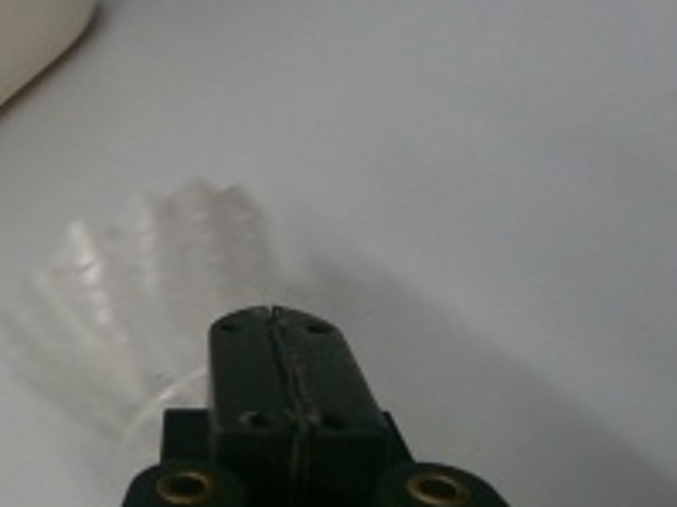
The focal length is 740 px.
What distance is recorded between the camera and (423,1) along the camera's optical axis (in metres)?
0.23

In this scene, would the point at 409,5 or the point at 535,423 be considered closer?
the point at 535,423

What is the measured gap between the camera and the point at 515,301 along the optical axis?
168 millimetres

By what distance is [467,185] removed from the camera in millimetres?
189

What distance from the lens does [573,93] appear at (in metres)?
0.20

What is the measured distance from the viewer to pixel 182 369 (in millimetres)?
164

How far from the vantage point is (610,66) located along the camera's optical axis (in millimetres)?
199

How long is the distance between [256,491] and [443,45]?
16.8 centimetres

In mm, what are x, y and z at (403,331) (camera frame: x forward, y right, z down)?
(170, 14, 18)

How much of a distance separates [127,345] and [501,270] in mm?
88

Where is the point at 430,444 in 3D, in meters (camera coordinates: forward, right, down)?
(0.153, 0.018, 0.039)

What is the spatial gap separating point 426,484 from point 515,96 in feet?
0.47

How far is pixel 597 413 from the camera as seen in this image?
0.15 m

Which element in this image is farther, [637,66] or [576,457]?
[637,66]

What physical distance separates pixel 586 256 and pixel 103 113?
0.16 m

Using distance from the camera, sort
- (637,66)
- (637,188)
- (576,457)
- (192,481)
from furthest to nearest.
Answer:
(637,66) → (637,188) → (576,457) → (192,481)

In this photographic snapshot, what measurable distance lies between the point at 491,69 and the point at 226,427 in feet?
0.51

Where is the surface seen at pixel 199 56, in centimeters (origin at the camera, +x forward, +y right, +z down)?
(25.4, -4.8, -6.7)

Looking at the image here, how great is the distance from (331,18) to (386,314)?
4.46 inches

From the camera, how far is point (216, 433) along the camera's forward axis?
8.0cm

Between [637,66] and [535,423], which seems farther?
[637,66]

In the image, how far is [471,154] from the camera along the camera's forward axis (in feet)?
0.64

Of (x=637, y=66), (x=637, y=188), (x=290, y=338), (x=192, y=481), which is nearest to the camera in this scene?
(x=192, y=481)
